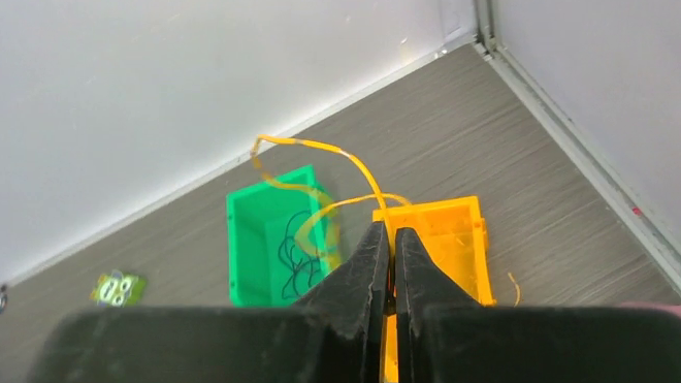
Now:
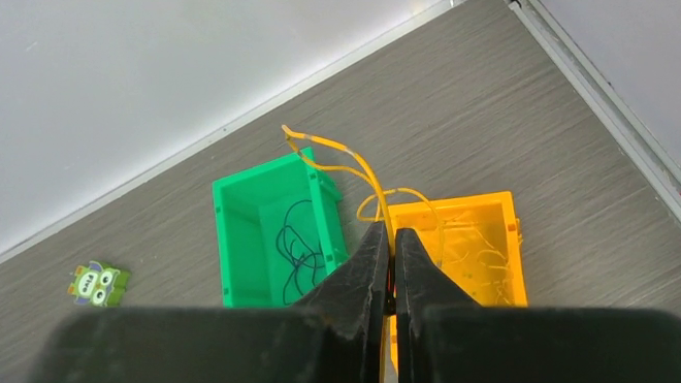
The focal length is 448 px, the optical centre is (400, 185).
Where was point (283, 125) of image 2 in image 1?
[289, 154]
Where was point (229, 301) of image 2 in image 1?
[235, 296]
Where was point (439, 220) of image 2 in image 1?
[419, 221]
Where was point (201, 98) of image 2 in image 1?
[221, 130]
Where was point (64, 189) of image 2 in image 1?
[96, 208]
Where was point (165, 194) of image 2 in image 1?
[183, 214]
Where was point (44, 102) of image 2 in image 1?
[93, 127]
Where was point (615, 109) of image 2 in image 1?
[572, 138]
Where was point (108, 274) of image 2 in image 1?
[128, 281]
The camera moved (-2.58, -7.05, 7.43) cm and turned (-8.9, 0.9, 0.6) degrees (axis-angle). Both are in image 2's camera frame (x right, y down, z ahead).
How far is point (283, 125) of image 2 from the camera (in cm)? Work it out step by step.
Match in image 1: (289, 154)
Lens distortion: small
With the camera's turn undone = (289, 154) rotated by (8.9, -0.9, -0.6) degrees = (278, 84)
Parallax in y = 84 - 125 = -41 px
Pixels from centre = 84 - 185 = -101 px
Depth = (focal length * move down - pixels from centre * move ahead) / parallax = (448 * (-7.05) - (-101) * 7.43) / (-41) = (-3158.4 - (-750.43)) / (-41) = -2407.97 / (-41) = 58.7 cm
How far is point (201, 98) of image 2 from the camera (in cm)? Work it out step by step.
Match in image 1: (221, 130)
Lens distortion: small
With the camera's turn undone = (221, 130) rotated by (8.9, -0.9, -0.6) degrees = (206, 59)
Parallax in y = 59 - 98 = -39 px
Pixels from centre = 59 - 185 = -126 px
Depth = (focal length * move down - pixels from centre * move ahead) / parallax = (448 * (-7.05) - (-126) * 7.43) / (-39) = (-3158.4 - (-936.18)) / (-39) = -2222.22 / (-39) = 57.0 cm
